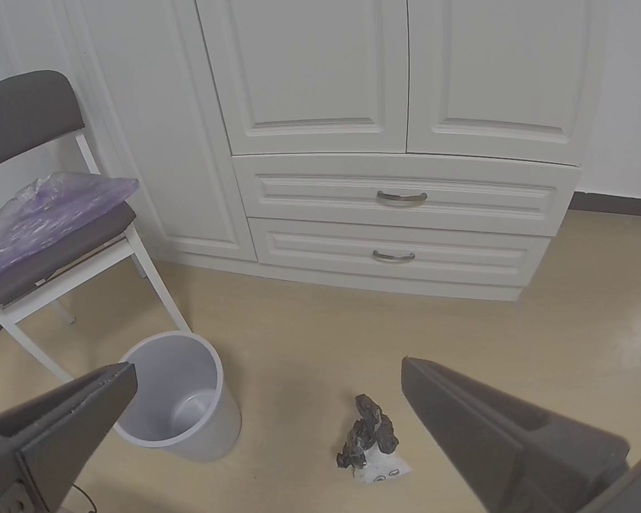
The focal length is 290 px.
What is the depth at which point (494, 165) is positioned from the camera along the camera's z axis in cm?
55.1

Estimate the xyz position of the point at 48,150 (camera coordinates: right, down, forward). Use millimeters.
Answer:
(-1000, -376, 727)

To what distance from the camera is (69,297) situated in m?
0.886

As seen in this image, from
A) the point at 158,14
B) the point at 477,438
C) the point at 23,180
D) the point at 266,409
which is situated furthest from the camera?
the point at 23,180

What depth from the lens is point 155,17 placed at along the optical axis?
1.379 ft

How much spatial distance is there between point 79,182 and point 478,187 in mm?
920

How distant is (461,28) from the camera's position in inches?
15.52

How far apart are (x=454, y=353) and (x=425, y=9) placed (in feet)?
2.492

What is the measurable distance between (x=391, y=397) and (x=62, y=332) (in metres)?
1.068

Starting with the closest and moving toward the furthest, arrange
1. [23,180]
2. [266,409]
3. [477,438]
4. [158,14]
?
[477,438], [158,14], [266,409], [23,180]

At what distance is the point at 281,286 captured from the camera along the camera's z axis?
93.0 centimetres

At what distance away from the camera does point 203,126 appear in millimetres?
600

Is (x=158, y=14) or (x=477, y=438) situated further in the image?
(x=158, y=14)

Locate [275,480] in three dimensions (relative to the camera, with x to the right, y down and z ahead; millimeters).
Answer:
(-74, 471, 523)

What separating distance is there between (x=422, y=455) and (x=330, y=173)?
25.34 inches

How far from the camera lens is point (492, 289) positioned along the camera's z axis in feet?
2.620

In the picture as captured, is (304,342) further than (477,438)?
Yes

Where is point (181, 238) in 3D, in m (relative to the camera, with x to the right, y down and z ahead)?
(-0.463, -0.055, 0.898)

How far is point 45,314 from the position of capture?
812 millimetres

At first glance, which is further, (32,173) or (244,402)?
(32,173)

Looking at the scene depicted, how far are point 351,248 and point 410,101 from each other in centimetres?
40.1

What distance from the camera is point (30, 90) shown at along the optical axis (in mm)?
426

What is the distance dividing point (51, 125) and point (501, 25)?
1051 mm
